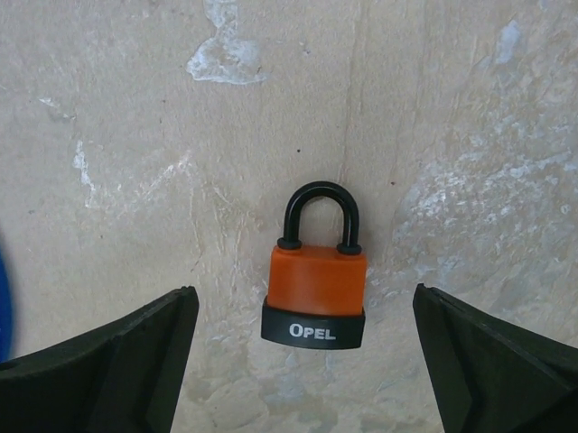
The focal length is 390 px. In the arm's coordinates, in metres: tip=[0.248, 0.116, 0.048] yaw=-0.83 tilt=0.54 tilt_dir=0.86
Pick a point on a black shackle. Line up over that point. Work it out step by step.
Black shackle: pixel (321, 188)
Going straight down, the gripper lands at: (310, 271)
Error right in the image ≈ 0.004 m
Error up in the image ≈ 0.033 m
Image right, in the arm's axes = (cos(yaw), sin(yaw)) = (cos(-0.83), sin(-0.83)) = (0.675, -0.738)
Image up, in the arm's axes = (-sin(yaw), cos(yaw)) = (0.738, 0.675)
Move = error right * image right + error up * image up = 0.004 * (0.675, -0.738) + 0.033 * (0.738, 0.675) = (0.027, 0.019) m
Goal = tip + move = (0.248, 0.116) + (0.027, 0.019) = (0.275, 0.135) m
Length of the move = sqrt(0.027^2 + 0.019^2) = 0.033 m
Lined up to begin with (within 0.02 m)? 0.033 >= 0.02, so no
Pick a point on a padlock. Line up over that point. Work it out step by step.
Padlock: pixel (313, 313)
Going straight down, the gripper lands at: (310, 271)
Error right in the image ≈ 0.002 m
Error up in the image ≈ -0.018 m
Image right, in the arm's axes = (cos(yaw), sin(yaw)) = (cos(-0.83), sin(-0.83)) = (0.675, -0.738)
Image up, in the arm's axes = (-sin(yaw), cos(yaw)) = (0.738, 0.675)
Move = error right * image right + error up * image up = 0.002 * (0.675, -0.738) + (-0.018) * (0.738, 0.675) = (-0.012, -0.014) m
Goal = tip + move = (0.248, 0.116) + (-0.012, -0.014) = (0.236, 0.102) m
Length of the move = sqrt((-0.012)^2 + (-0.014)^2) = 0.018 m
Lined up to begin with (within 0.02 m)? 0.018 < 0.02, so yes
